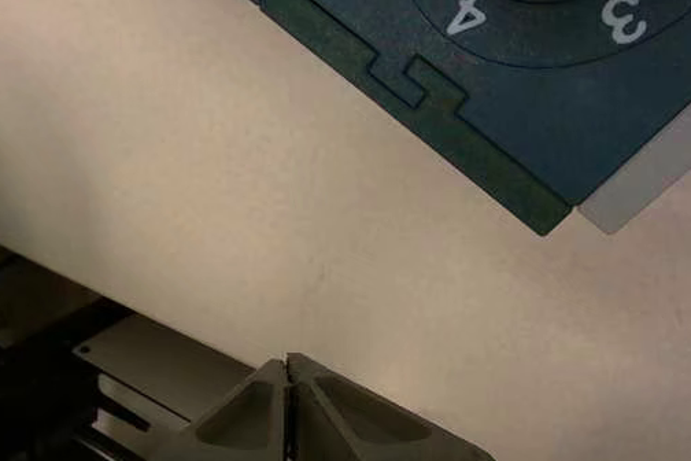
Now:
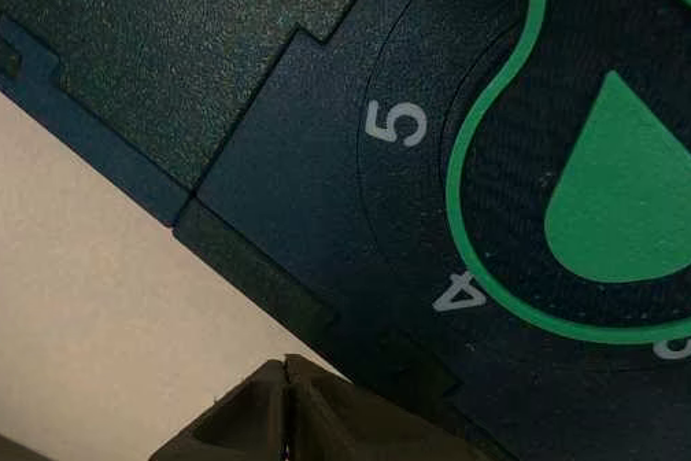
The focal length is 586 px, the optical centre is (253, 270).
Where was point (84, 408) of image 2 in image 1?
[197, 268]
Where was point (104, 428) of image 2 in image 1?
[214, 287]
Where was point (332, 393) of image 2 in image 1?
on the gripper
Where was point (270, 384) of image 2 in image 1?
on the gripper
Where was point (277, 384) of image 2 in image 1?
on the gripper
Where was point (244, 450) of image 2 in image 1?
on the gripper
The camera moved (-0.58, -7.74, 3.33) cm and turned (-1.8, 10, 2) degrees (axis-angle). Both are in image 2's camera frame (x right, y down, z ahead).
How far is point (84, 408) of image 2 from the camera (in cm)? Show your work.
Match in image 1: (197, 268)
Lens distortion: small
With the camera's turn undone = (197, 268) rotated by (1.8, -10, -2) degrees = (91, 253)
Shift in y = 253 − 408 = -155 px
Pixels from centre = 253 − 270 = -17 px
Depth = (focal length × move down − pixels from centre × move ahead) ÷ shift = (586 × (-7.74) − (-17) × 3.33) ÷ (-155) = (-4535.64 − (-56.61)) ÷ (-155) = -4479.03 ÷ (-155) = 28.9 cm
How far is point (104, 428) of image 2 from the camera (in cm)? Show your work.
Match in image 1: (214, 287)
Lens distortion: small
With the camera's turn undone = (214, 287) rotated by (1.8, -10, -2) degrees = (109, 272)
Shift in y = 272 − 428 = -156 px
Pixels from centre = 272 − 270 = 2 px
Depth = (focal length × move down − pixels from centre × move ahead) ÷ shift = (586 × (-7.74) − 2 × 3.33) ÷ (-156) = (-4535.64 − 6.66) ÷ (-156) = -4542.3 ÷ (-156) = 29.1 cm
